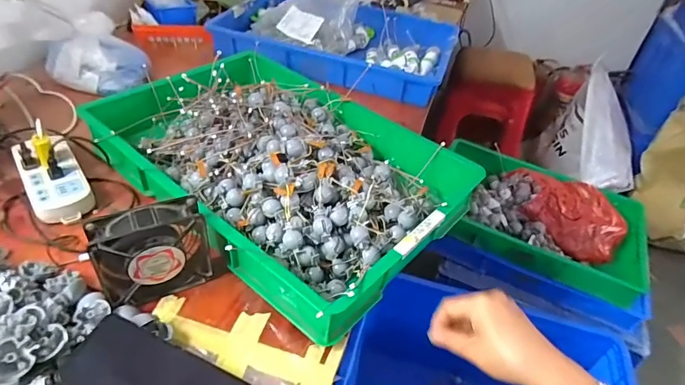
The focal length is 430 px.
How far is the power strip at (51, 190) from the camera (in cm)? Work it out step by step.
Edges: (28, 139), (63, 222)
True size ≈ 13.7 cm
Size in pixels = √((63 − 28)² + (222 − 139)²) = 90 px
Depth = focal length × true size ÷ size in pixels = 430 × 13.7 ÷ 90 = 65.5 cm
